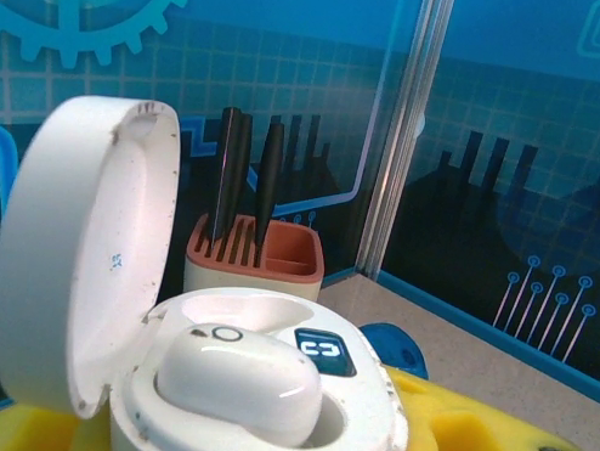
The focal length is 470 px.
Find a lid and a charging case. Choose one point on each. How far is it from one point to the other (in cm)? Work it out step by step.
Lid: pixel (54, 326), depth ~ 4.7 cm
Charging case: pixel (51, 259), depth ~ 4.4 cm
Gap across the image ~ 0.7 cm
Depth gap = 4.7 - 4.4 = 0.3 cm
Straight-line distance = sqrt(gap across the image**2 + depth gap**2) = sqrt(0.7**2 + 0.3**2) = 0.8 cm
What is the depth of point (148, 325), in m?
0.077
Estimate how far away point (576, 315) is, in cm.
71.4
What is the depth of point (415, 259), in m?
0.900
